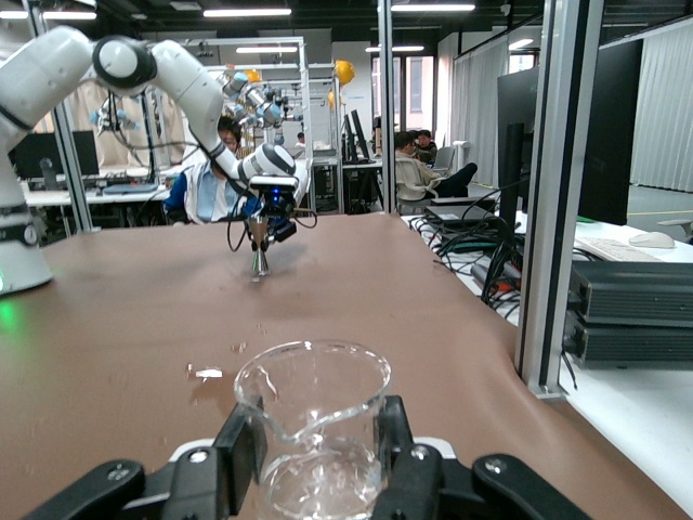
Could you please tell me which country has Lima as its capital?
Lima is the capital of Peru.
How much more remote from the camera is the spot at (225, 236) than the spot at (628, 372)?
about 81.0 centimetres
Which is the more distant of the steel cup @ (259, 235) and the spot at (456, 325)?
the steel cup @ (259, 235)
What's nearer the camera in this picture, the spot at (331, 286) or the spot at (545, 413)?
the spot at (545, 413)
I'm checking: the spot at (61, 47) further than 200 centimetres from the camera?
nope
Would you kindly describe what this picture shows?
A black gripper holds a clear glass container over a brown work surface, while a white robot arm holds a small metal object across from it and people sit at desks in the background.
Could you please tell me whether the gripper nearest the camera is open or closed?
It is closed around a clear glass container.
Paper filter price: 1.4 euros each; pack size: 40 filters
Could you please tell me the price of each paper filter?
1.4 euros
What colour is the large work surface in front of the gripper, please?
Brown
